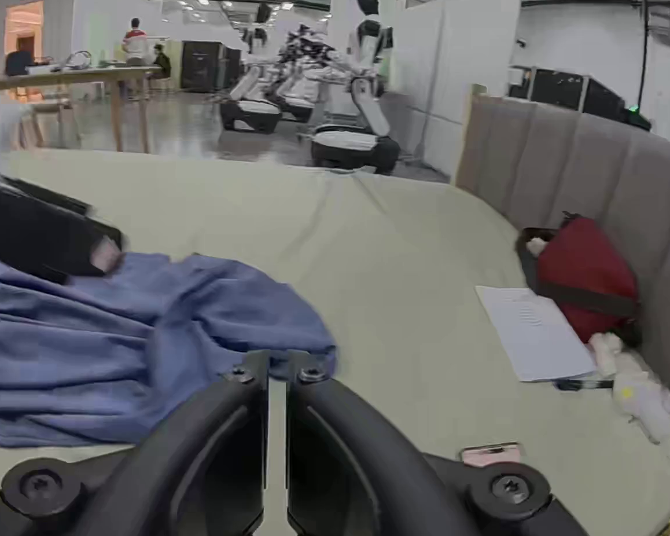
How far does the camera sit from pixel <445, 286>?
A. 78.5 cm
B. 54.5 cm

B

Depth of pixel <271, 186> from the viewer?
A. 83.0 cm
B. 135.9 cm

A

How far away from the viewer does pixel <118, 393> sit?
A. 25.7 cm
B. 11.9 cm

A

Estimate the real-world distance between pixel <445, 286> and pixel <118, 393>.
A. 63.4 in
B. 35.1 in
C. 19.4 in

C

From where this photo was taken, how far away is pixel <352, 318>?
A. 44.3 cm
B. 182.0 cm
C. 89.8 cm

A

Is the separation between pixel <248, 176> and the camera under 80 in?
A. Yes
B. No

A

